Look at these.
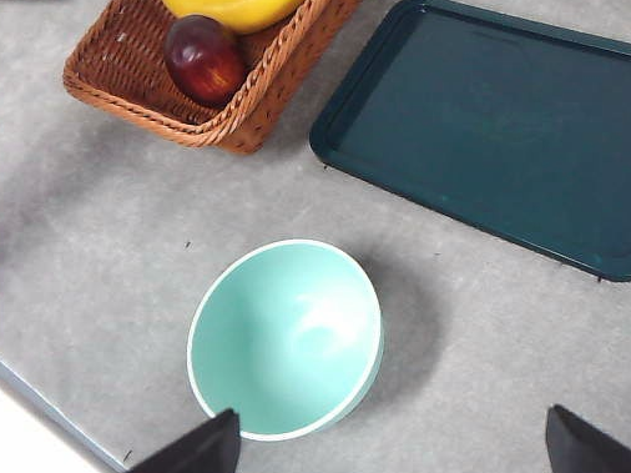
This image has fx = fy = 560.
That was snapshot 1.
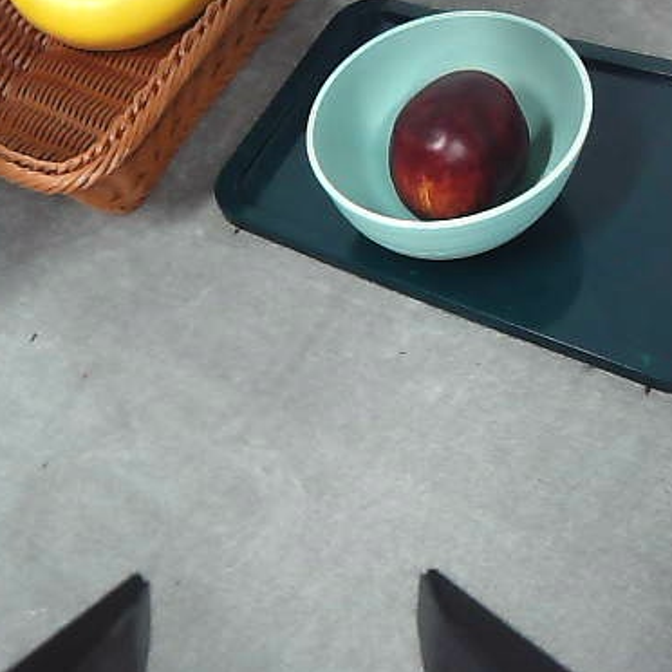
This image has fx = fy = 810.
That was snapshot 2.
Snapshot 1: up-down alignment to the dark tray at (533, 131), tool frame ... Up 3.4 centimetres
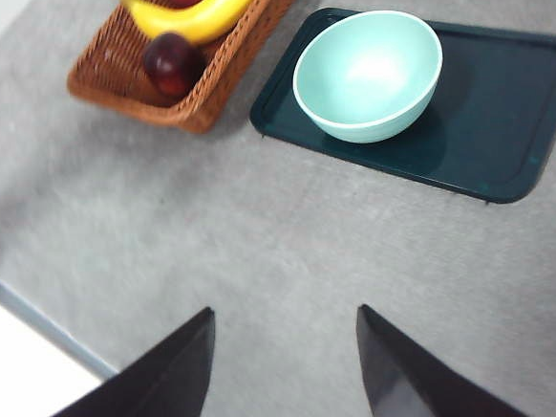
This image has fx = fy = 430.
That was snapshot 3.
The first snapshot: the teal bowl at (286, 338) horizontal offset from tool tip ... Left 7.3 centimetres
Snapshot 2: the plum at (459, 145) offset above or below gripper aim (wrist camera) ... Up 4.9 centimetres
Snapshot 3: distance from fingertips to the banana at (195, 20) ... 43.8 centimetres
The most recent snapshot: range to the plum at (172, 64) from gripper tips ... 38.3 centimetres
